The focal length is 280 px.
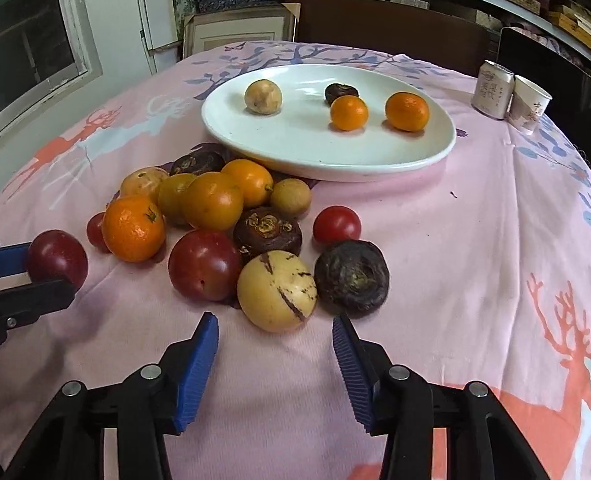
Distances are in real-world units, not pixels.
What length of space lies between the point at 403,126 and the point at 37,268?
31.4 cm

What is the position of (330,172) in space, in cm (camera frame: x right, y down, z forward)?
(2.4, -4.5, 18.1)

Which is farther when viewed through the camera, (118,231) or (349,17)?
(349,17)

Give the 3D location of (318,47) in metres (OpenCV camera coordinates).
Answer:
(0.061, -0.443, 0.534)

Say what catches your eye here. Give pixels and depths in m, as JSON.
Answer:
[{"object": "pale yellow fruit", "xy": [277, 291], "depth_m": 0.125}, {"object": "dark wrinkly fruit", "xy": [351, 278], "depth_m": 0.140}]

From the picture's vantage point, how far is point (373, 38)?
0.927m

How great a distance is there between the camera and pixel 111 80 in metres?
0.985

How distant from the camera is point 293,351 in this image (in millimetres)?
135

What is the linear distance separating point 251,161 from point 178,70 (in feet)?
1.467

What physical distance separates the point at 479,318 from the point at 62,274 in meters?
0.235

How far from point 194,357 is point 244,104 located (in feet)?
0.958

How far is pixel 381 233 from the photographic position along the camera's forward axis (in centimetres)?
18.7

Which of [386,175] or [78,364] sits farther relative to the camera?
[386,175]

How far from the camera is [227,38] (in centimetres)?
109.8

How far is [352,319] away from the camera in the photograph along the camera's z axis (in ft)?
0.479

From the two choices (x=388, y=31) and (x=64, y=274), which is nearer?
(x=64, y=274)

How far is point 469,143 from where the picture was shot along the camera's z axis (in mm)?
276

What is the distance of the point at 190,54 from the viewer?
1.194m
